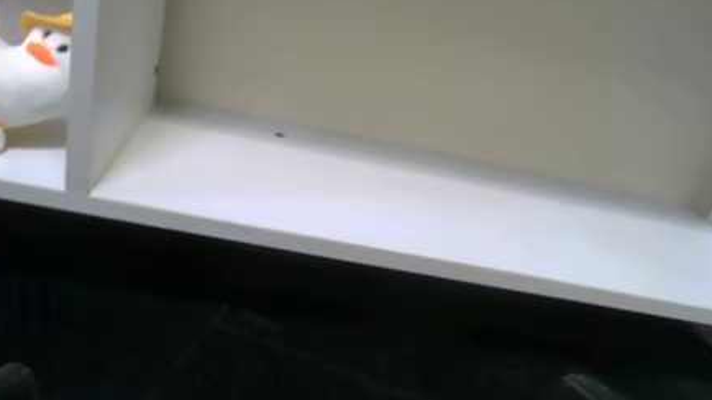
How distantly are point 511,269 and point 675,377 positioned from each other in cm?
21.2

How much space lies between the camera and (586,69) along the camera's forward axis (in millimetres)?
482

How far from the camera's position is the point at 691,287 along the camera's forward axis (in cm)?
39.3

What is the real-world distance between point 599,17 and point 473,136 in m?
0.135

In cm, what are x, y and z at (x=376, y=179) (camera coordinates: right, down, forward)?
(1.4, -1.5, 40.8)

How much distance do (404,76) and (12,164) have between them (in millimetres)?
308

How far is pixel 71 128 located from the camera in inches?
10.58

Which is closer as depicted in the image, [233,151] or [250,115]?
[233,151]

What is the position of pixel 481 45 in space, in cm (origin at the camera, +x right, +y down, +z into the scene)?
(10.2, -12.8, 46.2)

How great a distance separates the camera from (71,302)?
0.339 meters

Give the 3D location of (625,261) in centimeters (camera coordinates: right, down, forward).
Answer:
(18.8, 4.4, 39.9)

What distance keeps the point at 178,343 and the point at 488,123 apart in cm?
32.2

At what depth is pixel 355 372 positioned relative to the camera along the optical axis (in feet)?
1.156

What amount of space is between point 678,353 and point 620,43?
0.264 meters

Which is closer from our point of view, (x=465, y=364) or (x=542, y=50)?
(x=465, y=364)

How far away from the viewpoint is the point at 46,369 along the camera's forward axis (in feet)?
0.933

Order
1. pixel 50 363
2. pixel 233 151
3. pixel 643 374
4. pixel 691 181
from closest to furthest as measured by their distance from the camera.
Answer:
pixel 50 363 → pixel 233 151 → pixel 643 374 → pixel 691 181

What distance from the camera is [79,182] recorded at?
0.277 metres

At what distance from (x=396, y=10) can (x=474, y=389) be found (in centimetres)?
29.3

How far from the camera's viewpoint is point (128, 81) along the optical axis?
333 mm

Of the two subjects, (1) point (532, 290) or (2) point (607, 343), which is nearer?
(1) point (532, 290)

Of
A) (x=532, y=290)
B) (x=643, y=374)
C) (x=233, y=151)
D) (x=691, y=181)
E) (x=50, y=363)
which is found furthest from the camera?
(x=691, y=181)

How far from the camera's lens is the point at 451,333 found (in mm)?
421
